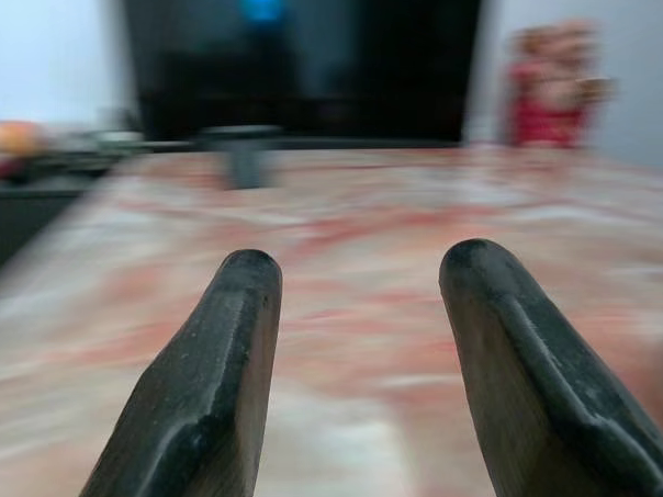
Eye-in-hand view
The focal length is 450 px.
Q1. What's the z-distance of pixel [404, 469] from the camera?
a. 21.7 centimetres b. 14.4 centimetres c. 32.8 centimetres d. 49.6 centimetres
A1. a

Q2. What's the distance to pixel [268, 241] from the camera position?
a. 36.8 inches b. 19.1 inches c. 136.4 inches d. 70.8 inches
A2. b

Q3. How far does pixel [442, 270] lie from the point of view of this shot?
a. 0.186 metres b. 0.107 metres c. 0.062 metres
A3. b

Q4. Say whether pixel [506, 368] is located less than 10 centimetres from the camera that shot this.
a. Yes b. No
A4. a

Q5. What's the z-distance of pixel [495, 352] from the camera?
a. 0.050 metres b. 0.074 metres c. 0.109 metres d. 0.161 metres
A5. b

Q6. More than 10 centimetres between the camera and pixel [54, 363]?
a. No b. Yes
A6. b

